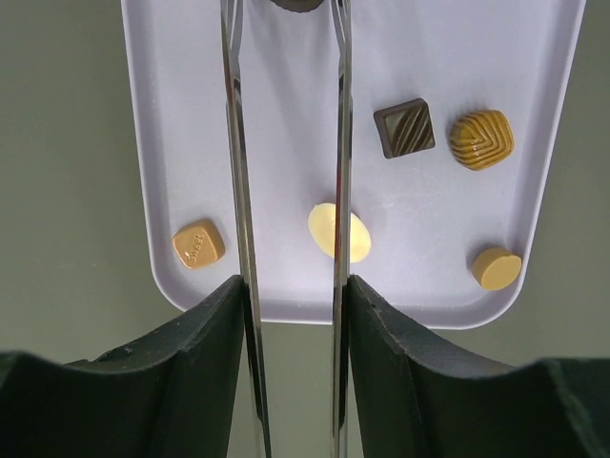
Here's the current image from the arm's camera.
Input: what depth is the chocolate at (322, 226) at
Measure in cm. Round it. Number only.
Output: 21
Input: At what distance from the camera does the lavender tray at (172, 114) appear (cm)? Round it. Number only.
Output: 21
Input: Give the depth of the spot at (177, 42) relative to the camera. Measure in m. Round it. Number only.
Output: 0.20
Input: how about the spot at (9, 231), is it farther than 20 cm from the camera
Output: yes
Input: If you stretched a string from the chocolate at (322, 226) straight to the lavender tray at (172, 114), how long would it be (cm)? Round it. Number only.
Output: 10
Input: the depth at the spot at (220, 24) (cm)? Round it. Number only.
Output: 19
